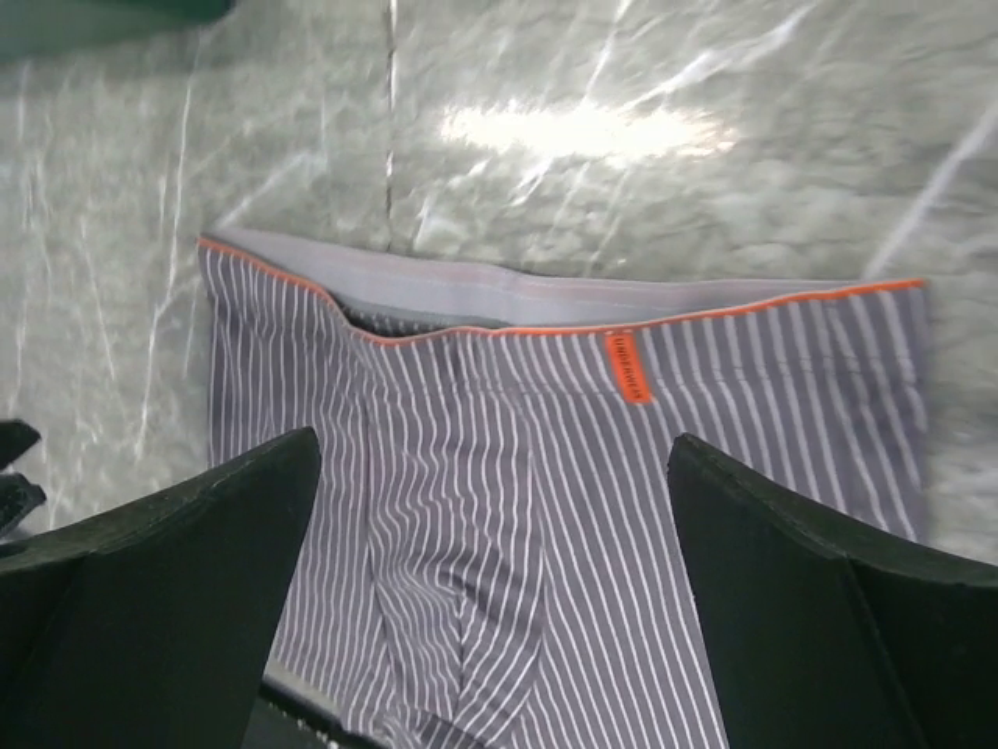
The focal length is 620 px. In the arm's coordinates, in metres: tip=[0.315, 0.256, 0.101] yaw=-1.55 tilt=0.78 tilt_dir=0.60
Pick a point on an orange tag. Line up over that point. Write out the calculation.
Orange tag: at (621, 344)
Where the gripper would land: (609, 374)
Error right in the picture ≈ 0.005 m
Error up in the picture ≈ 0.013 m
Picture right, in the arm's axes = (cos(yaw), sin(yaw)) = (cos(-1.55), sin(-1.55)) = (0.021, -1.000)
Picture up, in the arm's axes = (-sin(yaw), cos(yaw)) = (1.000, 0.021)
Move = error right · picture right + error up · picture up = 0.005 · (0.021, -1.000) + 0.013 · (1.000, 0.021) = (0.013, -0.005) m
Target = tip + move = (0.315, 0.256) + (0.013, -0.005) = (0.328, 0.251) m
Length of the move = √(0.013² + (-0.005)²) = 0.014 m
Lined up already (within 0.02 m)? 0.014 < 0.02, so yes
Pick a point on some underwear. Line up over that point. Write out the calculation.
Underwear: at (490, 596)
Where the gripper would land: (609, 374)
Error right in the picture ≈ -0.054 m
Error up in the picture ≈ -0.112 m
Picture right, in the arm's axes = (cos(yaw), sin(yaw)) = (cos(-1.55), sin(-1.55)) = (0.021, -1.000)
Picture up, in the arm's axes = (-sin(yaw), cos(yaw)) = (1.000, 0.021)
Move = error right · picture right + error up · picture up = -0.054 · (0.021, -1.000) + (-0.112) · (1.000, 0.021) = (-0.113, 0.052) m
Target = tip + move = (0.315, 0.256) + (-0.113, 0.052) = (0.202, 0.308) m
Length of the move = √((-0.113)² + 0.052²) = 0.124 m
Lined up already (within 0.02 m)? 0.124 ≥ 0.02, so no
